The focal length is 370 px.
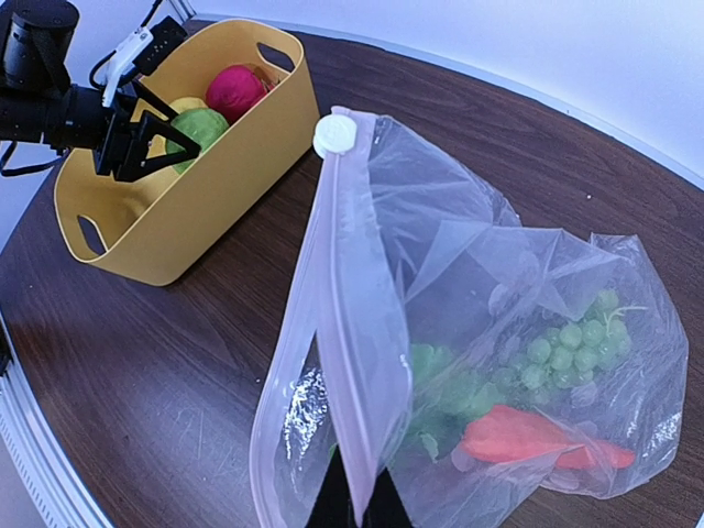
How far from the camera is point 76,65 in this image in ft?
1.752

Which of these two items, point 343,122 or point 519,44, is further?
point 519,44

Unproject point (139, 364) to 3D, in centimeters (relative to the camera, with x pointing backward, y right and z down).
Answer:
(-36.2, -24.7, 11.6)

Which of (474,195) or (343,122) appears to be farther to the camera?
(474,195)

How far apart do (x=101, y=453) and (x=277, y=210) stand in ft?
1.192

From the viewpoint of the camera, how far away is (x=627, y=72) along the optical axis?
290 mm

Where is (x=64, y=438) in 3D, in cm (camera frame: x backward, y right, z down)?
(-34.7, -38.7, 23.3)

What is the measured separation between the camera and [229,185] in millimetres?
336

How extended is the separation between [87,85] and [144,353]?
60.4cm

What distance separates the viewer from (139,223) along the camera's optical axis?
0.926 feet

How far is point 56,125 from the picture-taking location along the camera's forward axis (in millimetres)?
227

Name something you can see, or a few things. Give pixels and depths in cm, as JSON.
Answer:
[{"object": "white slider", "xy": [333, 134], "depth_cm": 13.2}]

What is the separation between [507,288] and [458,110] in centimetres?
21.9

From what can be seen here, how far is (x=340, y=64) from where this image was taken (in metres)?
0.466

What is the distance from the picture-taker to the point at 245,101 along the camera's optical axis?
0.411 meters

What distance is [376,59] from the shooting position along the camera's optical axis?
0.455 m

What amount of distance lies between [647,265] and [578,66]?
0.230 metres

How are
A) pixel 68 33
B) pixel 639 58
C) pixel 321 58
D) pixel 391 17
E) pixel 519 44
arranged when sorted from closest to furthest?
1. pixel 68 33
2. pixel 639 58
3. pixel 519 44
4. pixel 391 17
5. pixel 321 58
